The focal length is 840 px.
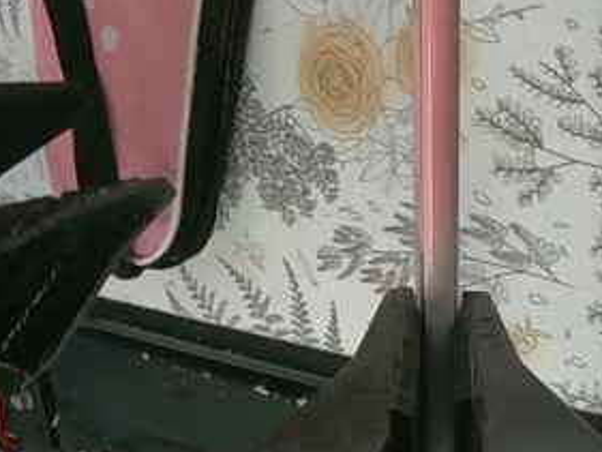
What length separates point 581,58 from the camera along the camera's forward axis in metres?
0.23

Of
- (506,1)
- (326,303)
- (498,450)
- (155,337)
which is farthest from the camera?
(155,337)

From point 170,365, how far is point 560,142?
0.25m

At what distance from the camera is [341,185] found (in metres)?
0.31

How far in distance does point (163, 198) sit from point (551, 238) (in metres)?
0.14

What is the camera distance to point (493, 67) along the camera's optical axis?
24.9 centimetres

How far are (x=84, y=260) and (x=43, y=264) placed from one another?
1.6 cm

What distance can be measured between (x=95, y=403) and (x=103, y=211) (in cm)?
23.1

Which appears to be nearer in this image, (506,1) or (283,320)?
(506,1)

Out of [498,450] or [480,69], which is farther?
[480,69]

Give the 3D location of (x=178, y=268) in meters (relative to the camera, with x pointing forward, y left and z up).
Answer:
(0.400, 0.054, -0.019)

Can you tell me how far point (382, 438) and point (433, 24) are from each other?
59mm

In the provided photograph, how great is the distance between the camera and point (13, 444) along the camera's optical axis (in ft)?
1.88

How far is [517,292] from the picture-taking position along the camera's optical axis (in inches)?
10.46

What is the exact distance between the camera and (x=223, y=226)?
0.37 metres

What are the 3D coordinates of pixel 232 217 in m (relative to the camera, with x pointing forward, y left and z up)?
(0.361, 0.027, 0.004)

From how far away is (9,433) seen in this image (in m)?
0.57

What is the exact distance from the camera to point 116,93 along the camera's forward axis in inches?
14.64

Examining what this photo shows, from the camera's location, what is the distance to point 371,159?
296 mm

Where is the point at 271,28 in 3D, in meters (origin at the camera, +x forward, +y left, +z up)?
(0.315, 0.010, 0.073)

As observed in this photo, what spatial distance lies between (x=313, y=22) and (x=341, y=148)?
0.150ft

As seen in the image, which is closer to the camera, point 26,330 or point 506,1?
point 506,1

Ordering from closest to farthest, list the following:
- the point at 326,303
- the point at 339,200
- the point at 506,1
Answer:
the point at 506,1 → the point at 339,200 → the point at 326,303
